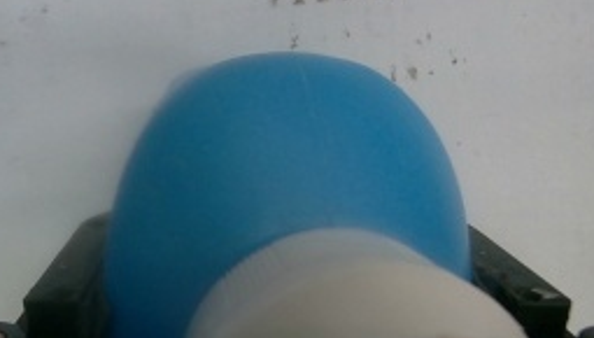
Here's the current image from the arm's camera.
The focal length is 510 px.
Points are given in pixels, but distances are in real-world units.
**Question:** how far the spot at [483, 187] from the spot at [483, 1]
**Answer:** Roughly 9.5 cm.

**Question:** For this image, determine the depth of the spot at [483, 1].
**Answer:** Roughly 27.5 cm.

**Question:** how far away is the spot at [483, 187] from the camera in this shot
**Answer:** Roughly 29.0 cm.

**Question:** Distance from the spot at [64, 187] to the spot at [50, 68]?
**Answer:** Roughly 5.7 cm.

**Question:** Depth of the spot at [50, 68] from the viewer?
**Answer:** Roughly 22.9 cm.

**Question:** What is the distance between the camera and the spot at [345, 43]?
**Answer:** Roughly 26.1 cm.

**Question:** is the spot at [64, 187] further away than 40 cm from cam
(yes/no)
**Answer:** No.

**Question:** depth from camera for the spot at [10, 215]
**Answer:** Roughly 23.3 cm.

